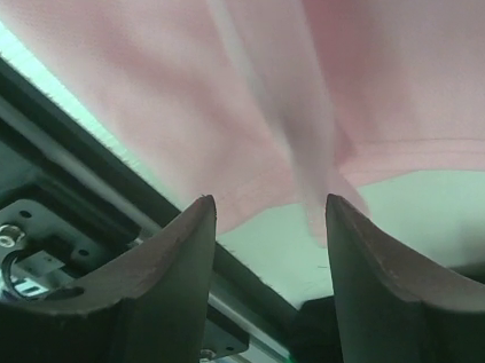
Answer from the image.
Input: how far ahead along the gripper direction is the pink t-shirt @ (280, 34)
Give it in centimeters. No need to be exact.
Output: 6
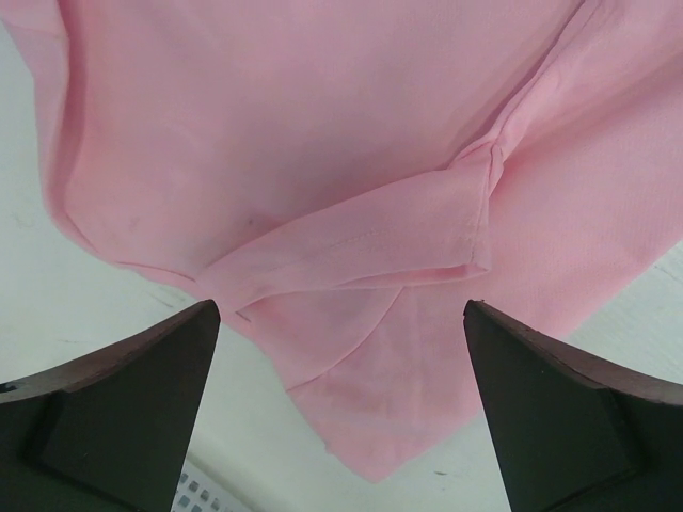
Input: how far ahead along the gripper direction is the pink t-shirt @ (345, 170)
Give it in centimeters. No need to be exact.
Output: 8
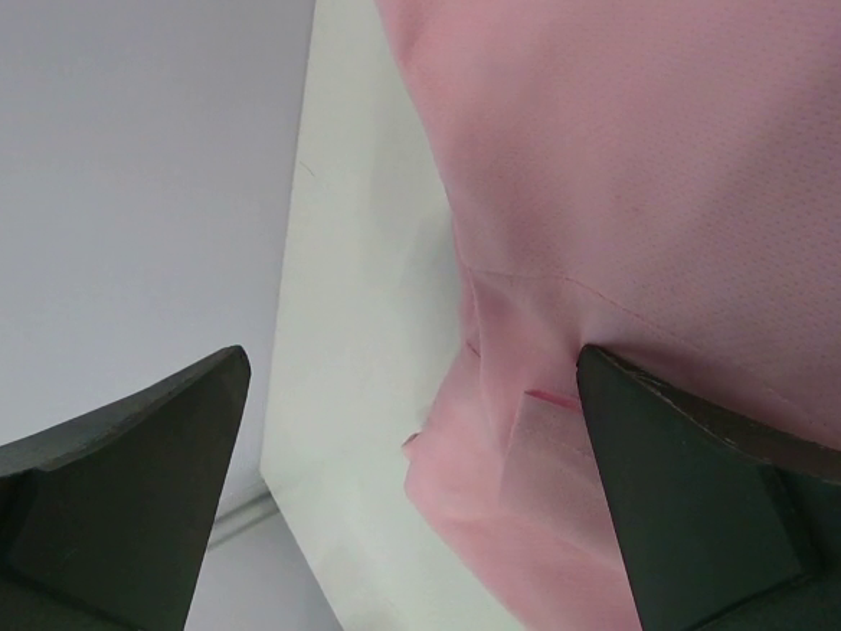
Input: how far ahead along the gripper direction is the pink t-shirt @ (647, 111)
Give it in centimeters. No need to be exact.
Output: 2
